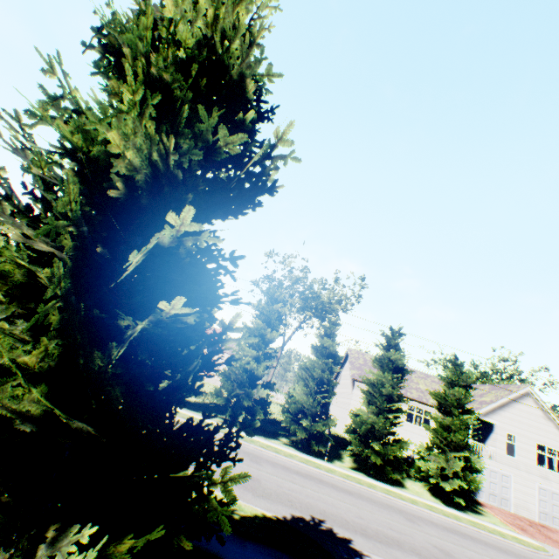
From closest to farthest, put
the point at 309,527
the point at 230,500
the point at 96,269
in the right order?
1. the point at 230,500
2. the point at 96,269
3. the point at 309,527

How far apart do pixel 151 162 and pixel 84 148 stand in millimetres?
868

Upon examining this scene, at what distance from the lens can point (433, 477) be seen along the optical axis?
68.0 ft

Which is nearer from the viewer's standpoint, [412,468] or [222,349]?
[222,349]

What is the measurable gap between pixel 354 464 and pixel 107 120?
26512mm

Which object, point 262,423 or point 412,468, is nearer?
point 412,468

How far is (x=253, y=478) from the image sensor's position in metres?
11.7

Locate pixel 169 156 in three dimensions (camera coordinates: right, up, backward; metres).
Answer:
(-1.24, 1.38, -3.13)

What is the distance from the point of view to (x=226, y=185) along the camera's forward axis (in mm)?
4320

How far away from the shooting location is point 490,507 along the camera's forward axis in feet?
77.7

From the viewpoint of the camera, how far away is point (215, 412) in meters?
24.4

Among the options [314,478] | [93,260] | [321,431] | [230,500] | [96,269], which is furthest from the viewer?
[321,431]

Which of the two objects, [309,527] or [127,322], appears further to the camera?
[309,527]

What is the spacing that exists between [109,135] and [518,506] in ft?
125

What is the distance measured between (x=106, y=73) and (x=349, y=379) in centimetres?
3658

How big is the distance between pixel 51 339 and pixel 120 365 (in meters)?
0.69

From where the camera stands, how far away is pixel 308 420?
2183 cm

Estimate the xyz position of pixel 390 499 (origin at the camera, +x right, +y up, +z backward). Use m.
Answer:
(6.54, -12.89, -16.41)

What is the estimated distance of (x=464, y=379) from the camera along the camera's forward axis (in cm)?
2311

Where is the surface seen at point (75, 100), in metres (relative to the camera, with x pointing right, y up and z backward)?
(-2.58, 2.27, -3.54)

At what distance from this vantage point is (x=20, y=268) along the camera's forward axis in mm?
3092

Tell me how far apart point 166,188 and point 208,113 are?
180 centimetres

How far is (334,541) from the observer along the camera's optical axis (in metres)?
8.61
